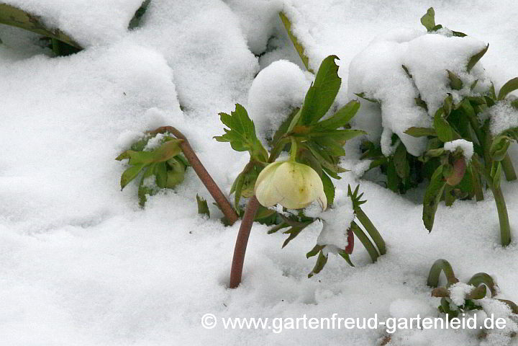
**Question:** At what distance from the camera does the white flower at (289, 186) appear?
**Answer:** Approx. 25.9 inches.

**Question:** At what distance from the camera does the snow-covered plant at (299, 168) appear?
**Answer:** Approx. 26.3 inches.

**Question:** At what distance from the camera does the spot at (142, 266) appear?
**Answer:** Approx. 32.9 inches.

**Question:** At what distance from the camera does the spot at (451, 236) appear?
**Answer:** Approx. 33.9 inches.

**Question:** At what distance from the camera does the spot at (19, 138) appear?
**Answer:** Approx. 37.4 inches.

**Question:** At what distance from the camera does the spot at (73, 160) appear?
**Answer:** Approx. 37.0 inches.

